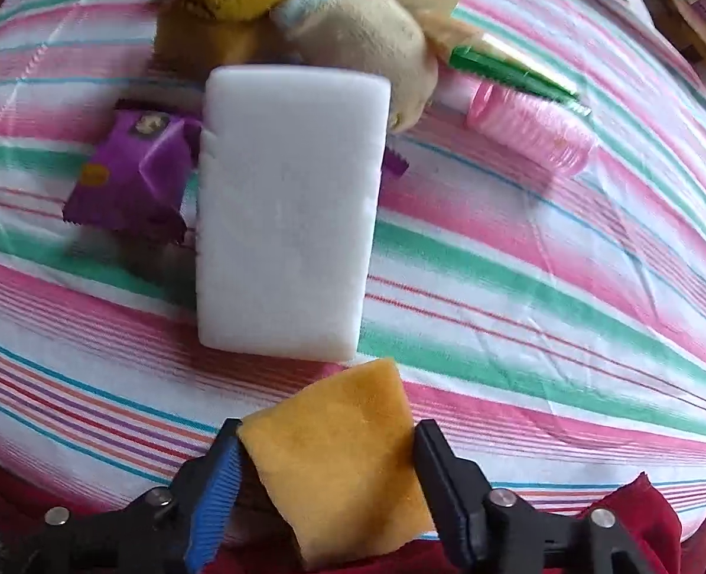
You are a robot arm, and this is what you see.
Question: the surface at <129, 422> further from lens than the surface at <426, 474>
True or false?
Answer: true

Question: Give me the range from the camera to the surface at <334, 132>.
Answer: 9.9 cm

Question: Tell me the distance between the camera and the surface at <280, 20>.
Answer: 11.2 cm

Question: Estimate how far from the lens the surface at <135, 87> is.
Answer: 14.4 cm

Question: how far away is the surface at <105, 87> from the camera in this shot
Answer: 14.0 cm

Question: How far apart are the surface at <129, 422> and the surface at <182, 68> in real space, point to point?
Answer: 16.6 cm

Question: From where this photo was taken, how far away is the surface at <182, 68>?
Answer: 13.7 cm

